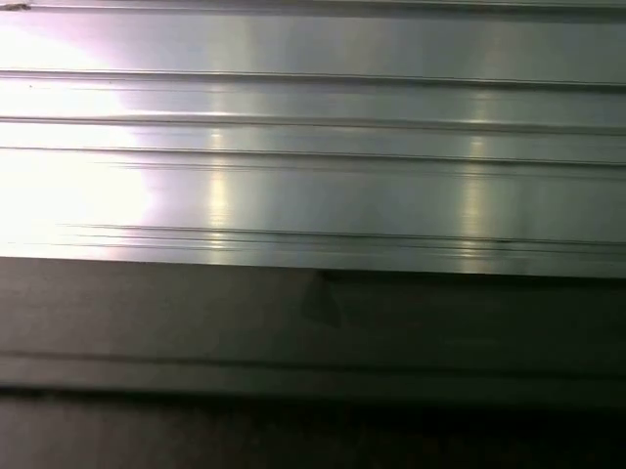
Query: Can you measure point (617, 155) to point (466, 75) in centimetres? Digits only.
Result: 9.5
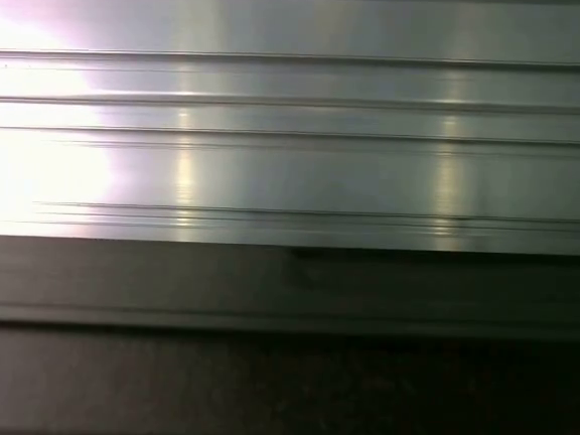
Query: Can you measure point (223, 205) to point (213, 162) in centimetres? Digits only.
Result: 2.6
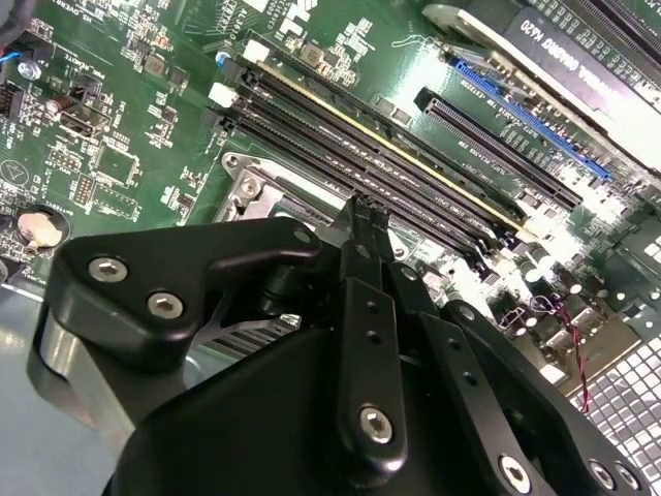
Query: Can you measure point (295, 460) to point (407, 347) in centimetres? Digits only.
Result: 4.7
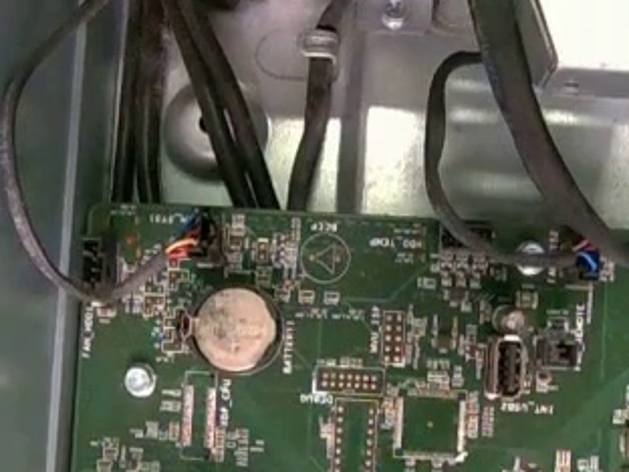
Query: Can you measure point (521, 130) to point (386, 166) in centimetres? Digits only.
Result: 8.3
